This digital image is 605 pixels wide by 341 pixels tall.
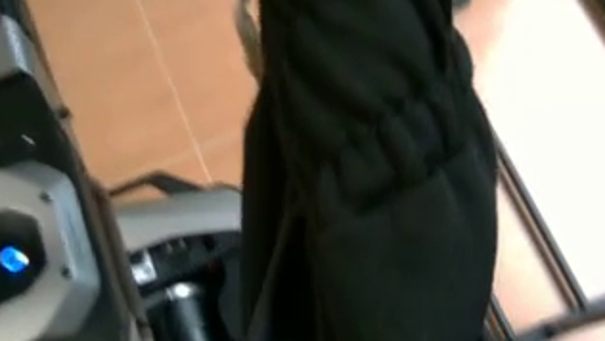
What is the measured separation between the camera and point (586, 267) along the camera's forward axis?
118.7cm

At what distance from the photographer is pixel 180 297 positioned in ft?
3.393

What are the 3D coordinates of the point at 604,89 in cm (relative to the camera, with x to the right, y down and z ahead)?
(61.7, -16.4, 128.4)

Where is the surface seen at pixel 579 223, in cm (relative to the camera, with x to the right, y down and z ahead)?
(54.7, 10.5, 121.4)

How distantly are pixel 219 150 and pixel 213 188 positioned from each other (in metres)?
0.215

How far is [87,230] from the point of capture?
0.461m

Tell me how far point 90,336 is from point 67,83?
1102 millimetres

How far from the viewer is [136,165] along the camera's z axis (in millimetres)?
1342

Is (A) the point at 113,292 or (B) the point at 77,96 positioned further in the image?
(B) the point at 77,96

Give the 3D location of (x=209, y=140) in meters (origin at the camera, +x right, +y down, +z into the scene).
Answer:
(-0.196, -0.061, 1.348)

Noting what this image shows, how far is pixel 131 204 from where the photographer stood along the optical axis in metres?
1.096

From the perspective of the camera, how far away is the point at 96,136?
1.373 m

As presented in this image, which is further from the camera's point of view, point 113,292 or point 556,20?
point 556,20

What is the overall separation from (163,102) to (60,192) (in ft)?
3.091

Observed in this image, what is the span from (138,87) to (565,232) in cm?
94.9

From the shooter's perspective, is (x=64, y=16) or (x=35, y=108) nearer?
(x=35, y=108)

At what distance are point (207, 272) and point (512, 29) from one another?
2.687 feet

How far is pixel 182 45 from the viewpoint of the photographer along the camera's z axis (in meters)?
1.423

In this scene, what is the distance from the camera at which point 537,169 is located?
1257mm

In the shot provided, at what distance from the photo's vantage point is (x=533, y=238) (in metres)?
1.218

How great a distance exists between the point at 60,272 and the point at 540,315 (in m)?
0.992
